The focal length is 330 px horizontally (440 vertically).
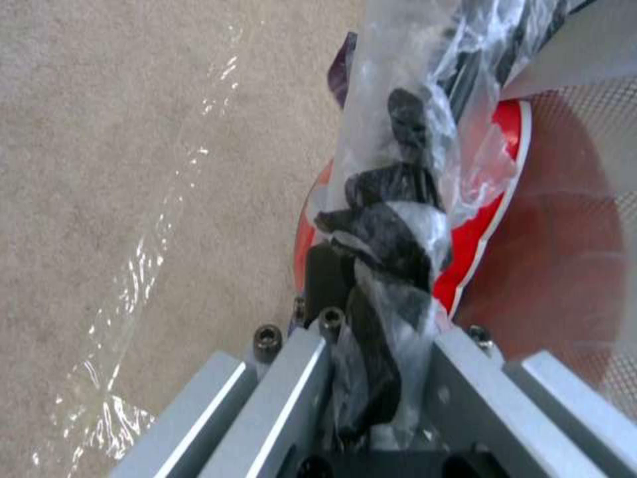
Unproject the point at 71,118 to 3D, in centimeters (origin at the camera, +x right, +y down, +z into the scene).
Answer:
(-30.7, -11.2, 40.3)

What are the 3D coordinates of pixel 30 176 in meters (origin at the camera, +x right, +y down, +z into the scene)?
(-0.336, -0.054, 0.376)

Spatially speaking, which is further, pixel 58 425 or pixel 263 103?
pixel 263 103

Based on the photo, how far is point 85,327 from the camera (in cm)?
36.8

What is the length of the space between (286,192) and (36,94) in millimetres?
322

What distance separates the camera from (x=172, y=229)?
41.6cm

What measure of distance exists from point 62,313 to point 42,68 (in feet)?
0.77

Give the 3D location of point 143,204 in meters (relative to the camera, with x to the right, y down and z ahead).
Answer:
(-0.221, -0.033, 0.411)

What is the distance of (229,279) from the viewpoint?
1.410 ft

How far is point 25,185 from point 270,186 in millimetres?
287

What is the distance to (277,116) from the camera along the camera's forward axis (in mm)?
497

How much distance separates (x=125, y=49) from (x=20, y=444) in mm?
372

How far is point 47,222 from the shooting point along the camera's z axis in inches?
14.70

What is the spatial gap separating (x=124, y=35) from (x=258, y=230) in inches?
10.75

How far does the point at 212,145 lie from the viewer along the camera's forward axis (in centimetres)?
45.4

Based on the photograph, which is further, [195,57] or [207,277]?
[195,57]

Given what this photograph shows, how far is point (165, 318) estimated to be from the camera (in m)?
0.40

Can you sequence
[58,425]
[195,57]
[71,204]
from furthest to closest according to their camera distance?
[195,57] → [71,204] → [58,425]

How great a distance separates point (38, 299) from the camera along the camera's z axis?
1.174 ft

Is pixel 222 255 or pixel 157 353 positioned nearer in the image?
pixel 157 353

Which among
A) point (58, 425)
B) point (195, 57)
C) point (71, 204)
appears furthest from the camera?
point (195, 57)

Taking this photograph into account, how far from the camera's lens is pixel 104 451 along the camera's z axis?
1.158 ft

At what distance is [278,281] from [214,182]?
0.440ft
